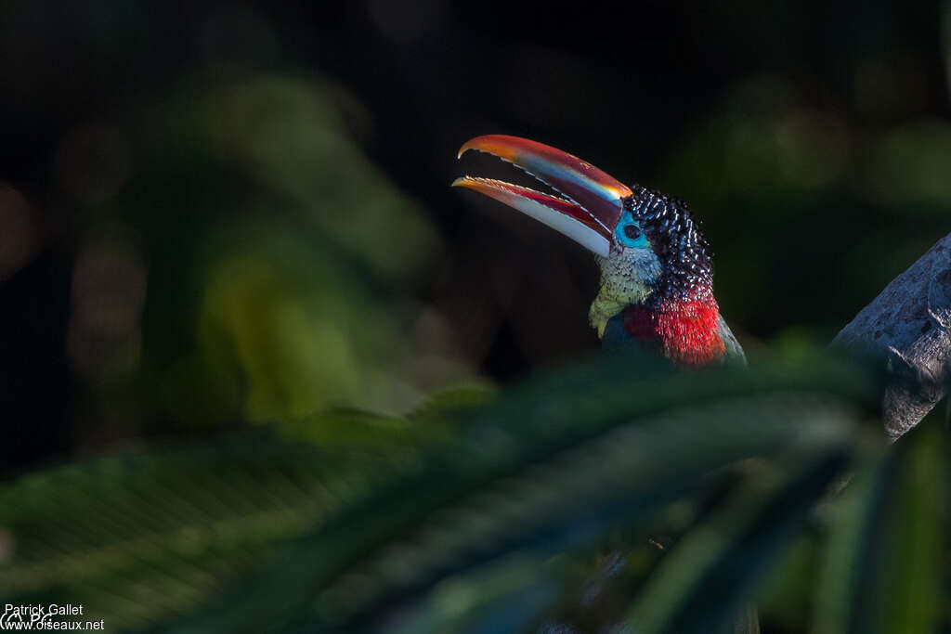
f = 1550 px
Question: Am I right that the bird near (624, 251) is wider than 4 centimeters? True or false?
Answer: True

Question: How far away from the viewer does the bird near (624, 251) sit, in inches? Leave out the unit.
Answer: 35

